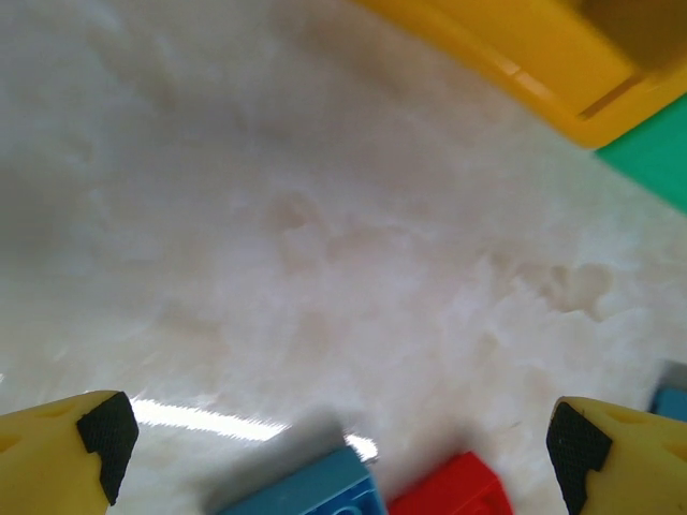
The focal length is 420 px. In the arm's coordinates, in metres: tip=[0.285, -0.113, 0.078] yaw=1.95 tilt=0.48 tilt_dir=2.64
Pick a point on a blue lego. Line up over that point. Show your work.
Blue lego: pixel (335, 485)
Where the gripper would land: (271, 328)
Offset right in the picture ≈ 0.017 m
Offset up in the picture ≈ -0.054 m
Picture right, in the arm's axes = (cos(yaw), sin(yaw)) = (cos(1.95), sin(1.95)) = (-0.370, 0.929)
Picture up, in the arm's axes = (-sin(yaw), cos(yaw)) = (-0.929, -0.370)
Move = offset right × picture right + offset up × picture up = 0.017 × (-0.370, 0.929) + (-0.054) × (-0.929, -0.370) = (0.044, 0.036) m
New position = tip + move = (0.285, -0.113) + (0.044, 0.036) = (0.329, -0.077) m
Length of the move = √(0.044² + 0.036²) = 0.057 m
Lined up before the move (within 0.02 m)? 0.057 ≥ 0.02, so no
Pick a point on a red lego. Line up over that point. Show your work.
Red lego: pixel (464, 487)
Where the gripper would land: (271, 328)
Offset right in the picture ≈ 0.076 m
Offset up in the picture ≈ -0.072 m
Picture right, in the arm's axes = (cos(yaw), sin(yaw)) = (cos(1.95), sin(1.95)) = (-0.370, 0.929)
Picture up, in the arm's axes = (-sin(yaw), cos(yaw)) = (-0.929, -0.370)
Move = offset right × picture right + offset up × picture up = 0.076 × (-0.370, 0.929) + (-0.072) × (-0.929, -0.370) = (0.039, 0.097) m
New position = tip + move = (0.285, -0.113) + (0.039, 0.097) = (0.324, -0.016) m
Length of the move = √(0.039² + 0.097²) = 0.105 m
Lined up before the move (within 0.02 m)? 0.105 ≥ 0.02, so no
